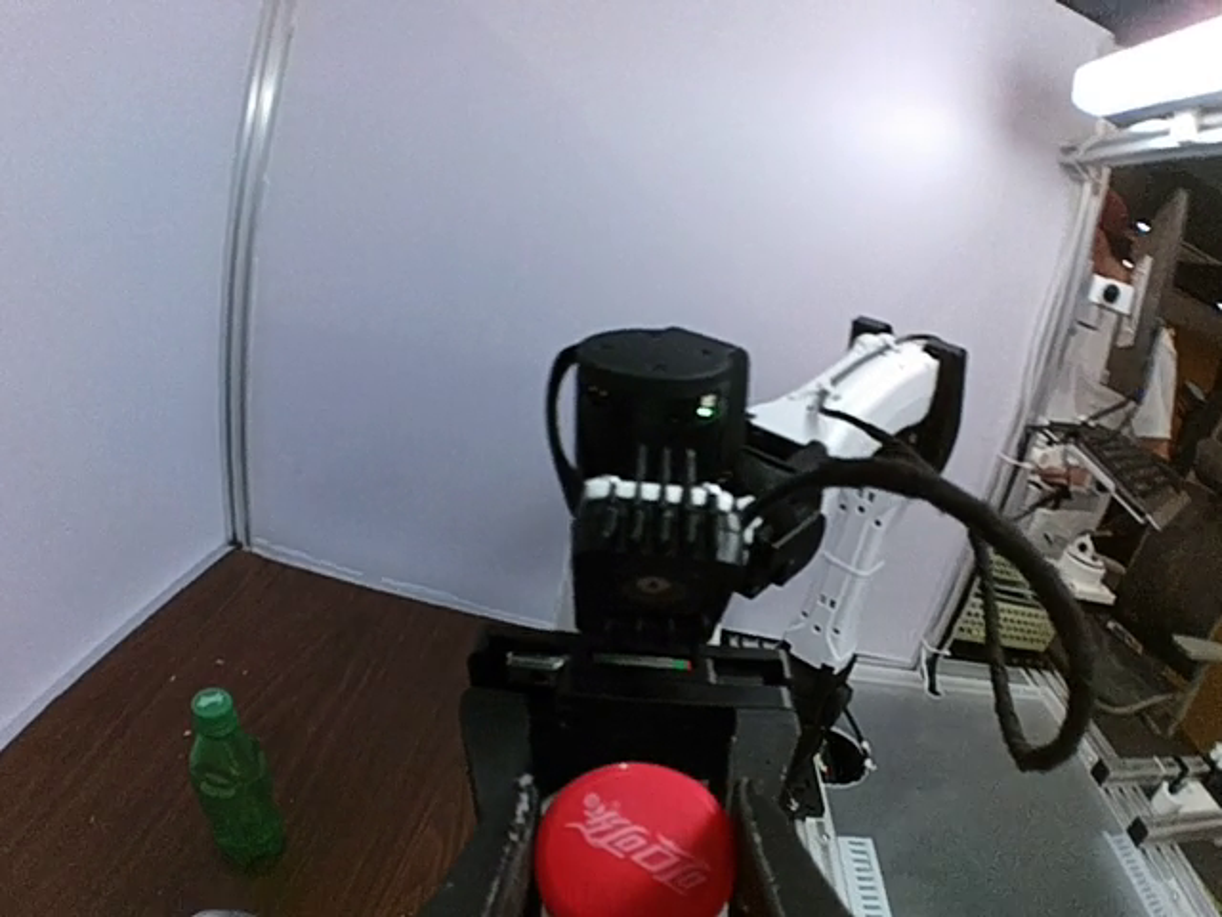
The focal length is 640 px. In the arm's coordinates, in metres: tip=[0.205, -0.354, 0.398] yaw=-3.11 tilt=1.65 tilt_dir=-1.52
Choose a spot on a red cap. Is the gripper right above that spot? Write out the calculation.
Red cap: at (634, 841)
Going straight down, the gripper lands at: (634, 810)
Error right in the picture ≈ -0.001 m
Error up in the picture ≈ -0.013 m
Picture right, in the arm's axes = (cos(yaw), sin(yaw)) = (cos(-3.11), sin(-3.11)) = (-1.000, -0.032)
Picture up, in the arm's axes = (-sin(yaw), cos(yaw)) = (0.032, -1.000)
Move = error right × picture right + error up × picture up = -0.001 × (-1.000, -0.032) + (-0.013) × (0.032, -1.000) = (0.001, 0.013) m
New position = tip + move = (0.205, -0.354) + (0.001, 0.013) = (0.206, -0.341) m
Length of the move = √(0.001² + 0.013²) = 0.013 m
Lined up (within 0.02 m)? 0.013 < 0.02, so yes
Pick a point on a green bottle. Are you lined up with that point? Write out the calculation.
Green bottle: at (231, 778)
Going straight down, the gripper lands at: (634, 810)
Error right in the picture ≈ -0.236 m
Error up in the picture ≈ 0.188 m
Picture right, in the arm's axes = (cos(yaw), sin(yaw)) = (cos(-3.11), sin(-3.11)) = (-1.000, -0.032)
Picture up, in the arm's axes = (-sin(yaw), cos(yaw)) = (0.032, -1.000)
Move = error right × picture right + error up × picture up = -0.236 × (-1.000, -0.032) + 0.188 × (0.032, -1.000) = (0.242, -0.180) m
New position = tip + move = (0.205, -0.354) + (0.242, -0.180) = (0.447, -0.534) m
Length of the move = √(0.242² + (-0.180)²) = 0.302 m
Lined up (within 0.02 m)? 0.302 ≥ 0.02, so no
